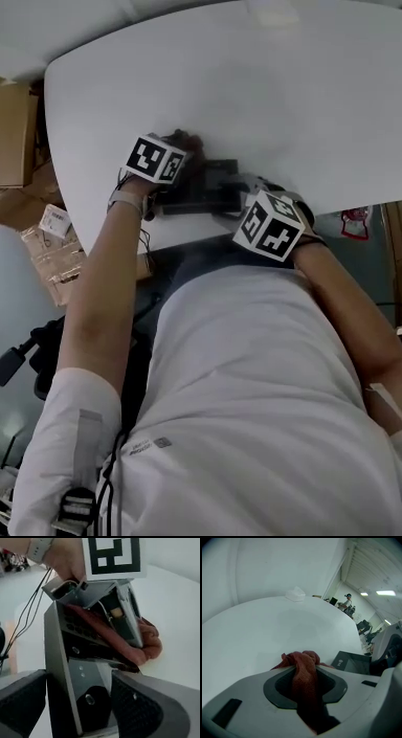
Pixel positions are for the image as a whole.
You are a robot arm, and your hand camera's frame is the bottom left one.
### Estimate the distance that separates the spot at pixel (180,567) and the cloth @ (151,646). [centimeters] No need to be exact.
46

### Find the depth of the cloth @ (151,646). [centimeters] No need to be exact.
21

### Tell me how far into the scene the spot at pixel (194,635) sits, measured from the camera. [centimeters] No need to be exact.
27

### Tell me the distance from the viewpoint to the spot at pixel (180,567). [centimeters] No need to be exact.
46

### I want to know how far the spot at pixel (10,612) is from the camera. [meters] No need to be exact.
1.53

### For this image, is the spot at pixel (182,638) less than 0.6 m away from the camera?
yes

